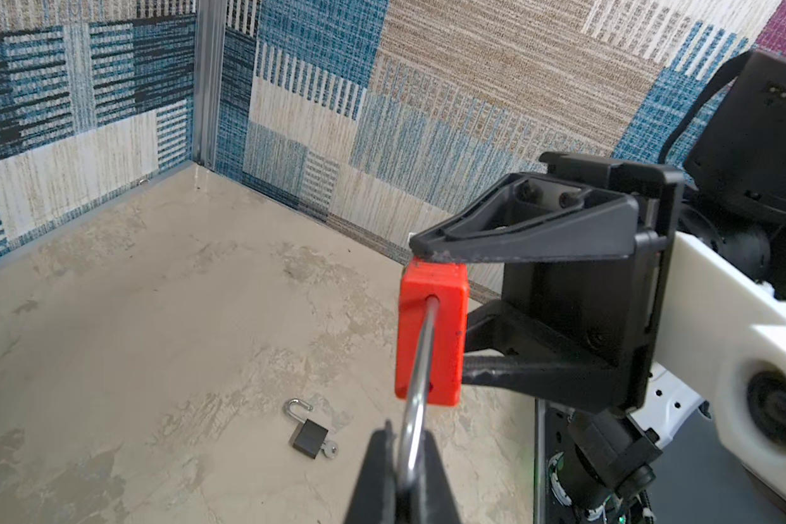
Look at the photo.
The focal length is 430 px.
Prompt: If the gripper ignored the item closer to the image's bottom edge, which of the small dark padlock seen at (312, 442) or the red padlock seen at (426, 278) would it pick?
Response: the red padlock

Prompt: Suppose a hand presses on the camera-view left side of the small dark padlock seen at (312, 442) and shoves it sideways; will the small dark padlock seen at (312, 442) go toward the gripper or away from the gripper?
Response: toward the gripper

Prompt: If the gripper traveled in a straight line from the camera to each object, which trip would be longer, the red padlock seen at (426, 278) or the small dark padlock seen at (312, 442)?
Response: the small dark padlock

